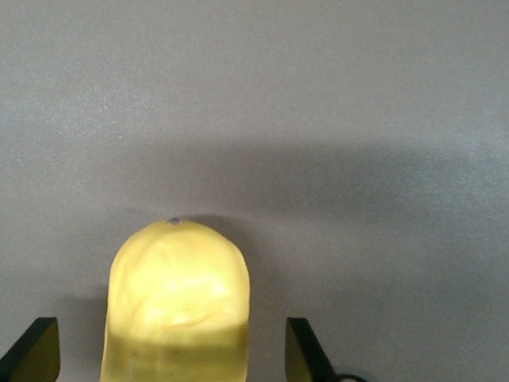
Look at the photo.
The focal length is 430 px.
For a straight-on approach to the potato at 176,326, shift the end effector 0.3 centimeters to the right and 2.3 centimeters up.
